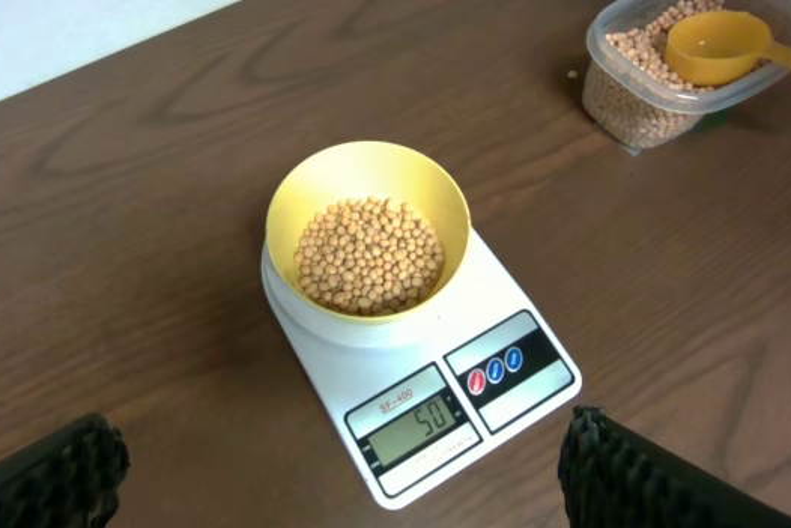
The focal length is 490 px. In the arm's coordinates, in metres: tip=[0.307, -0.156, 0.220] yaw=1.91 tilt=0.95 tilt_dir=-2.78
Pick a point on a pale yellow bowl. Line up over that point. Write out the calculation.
Pale yellow bowl: pixel (297, 190)
Where the gripper would land: (350, 506)
Offset right in the picture ≈ -0.033 m
Offset up in the picture ≈ 0.176 m
Picture right, in the arm's axes = (cos(yaw), sin(yaw)) = (cos(1.91), sin(1.91)) = (-0.333, 0.943)
Picture up, in the arm's axes = (-sin(yaw), cos(yaw)) = (-0.943, -0.333)
Move = offset right · picture right + offset up · picture up = -0.033 · (-0.333, 0.943) + 0.176 · (-0.943, -0.333) = (-0.155, -0.090) m
New position = tip + move = (0.307, -0.156) + (-0.155, -0.090) = (0.152, -0.246) m
Length of the move = √((-0.155)² + (-0.090)²) = 0.179 m
Lined up already (within 0.02 m)? 0.179 ≥ 0.02, so no
